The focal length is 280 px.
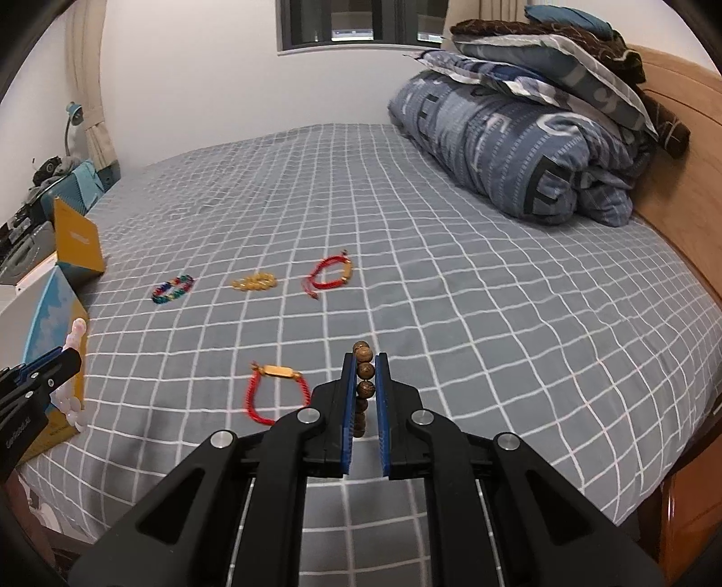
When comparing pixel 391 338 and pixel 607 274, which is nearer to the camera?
pixel 391 338

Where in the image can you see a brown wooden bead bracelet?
[363, 384]

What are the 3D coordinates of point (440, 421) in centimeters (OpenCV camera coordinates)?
(2.1, 3.7, 7.2)

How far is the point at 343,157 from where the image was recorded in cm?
82.6

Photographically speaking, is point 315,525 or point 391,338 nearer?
point 315,525

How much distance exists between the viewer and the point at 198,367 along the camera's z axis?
0.251 metres

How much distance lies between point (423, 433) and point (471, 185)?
66.7 centimetres

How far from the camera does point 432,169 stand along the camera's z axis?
0.759 meters

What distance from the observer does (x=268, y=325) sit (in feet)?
0.972

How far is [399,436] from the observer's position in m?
0.069

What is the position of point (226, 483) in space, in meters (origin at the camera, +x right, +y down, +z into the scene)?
(-0.034, 0.045, 0.048)

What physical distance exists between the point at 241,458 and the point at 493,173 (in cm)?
57.7

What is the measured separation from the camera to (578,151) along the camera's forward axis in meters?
0.326

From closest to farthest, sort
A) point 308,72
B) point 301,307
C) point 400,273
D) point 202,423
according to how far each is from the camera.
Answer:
point 202,423, point 301,307, point 400,273, point 308,72

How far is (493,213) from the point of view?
52.2 centimetres

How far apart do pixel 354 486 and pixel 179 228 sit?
634 mm

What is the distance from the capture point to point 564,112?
0.337 m

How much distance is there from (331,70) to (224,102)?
48.2 centimetres
